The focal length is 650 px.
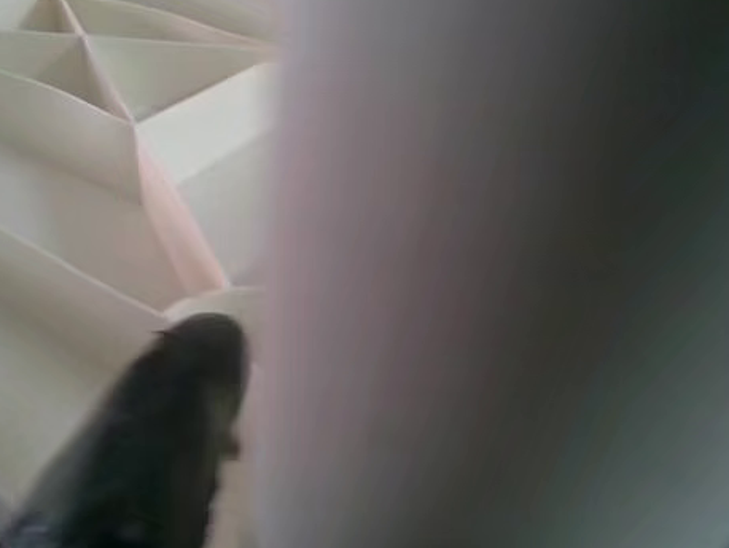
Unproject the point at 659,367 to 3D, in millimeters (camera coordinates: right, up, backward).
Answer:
(23, -7, -52)

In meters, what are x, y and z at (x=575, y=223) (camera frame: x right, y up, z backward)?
(0.015, 0.004, -0.047)

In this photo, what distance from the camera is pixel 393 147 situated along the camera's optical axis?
65mm

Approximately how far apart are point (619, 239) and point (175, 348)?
0.179 feet

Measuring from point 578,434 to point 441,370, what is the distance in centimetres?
1.2

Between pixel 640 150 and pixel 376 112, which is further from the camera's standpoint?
pixel 376 112

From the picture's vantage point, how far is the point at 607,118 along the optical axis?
1.76 inches

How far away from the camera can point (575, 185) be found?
4.6cm

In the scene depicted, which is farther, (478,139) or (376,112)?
(376,112)

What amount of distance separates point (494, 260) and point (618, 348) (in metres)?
0.011

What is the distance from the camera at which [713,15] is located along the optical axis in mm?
42

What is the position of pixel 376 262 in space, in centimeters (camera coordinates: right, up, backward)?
(0.1, 0.1, -6.6)

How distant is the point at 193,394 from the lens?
6.9cm

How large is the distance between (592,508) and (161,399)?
4.4 centimetres

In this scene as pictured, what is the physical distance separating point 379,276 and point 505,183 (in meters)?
0.019

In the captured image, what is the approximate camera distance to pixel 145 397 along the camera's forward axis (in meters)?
0.068

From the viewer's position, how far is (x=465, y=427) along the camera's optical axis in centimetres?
5.7

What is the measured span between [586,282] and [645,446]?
0.055 ft

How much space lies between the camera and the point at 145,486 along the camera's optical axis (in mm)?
59

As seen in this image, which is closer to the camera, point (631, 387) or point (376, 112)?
point (631, 387)

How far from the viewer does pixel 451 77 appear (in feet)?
0.176
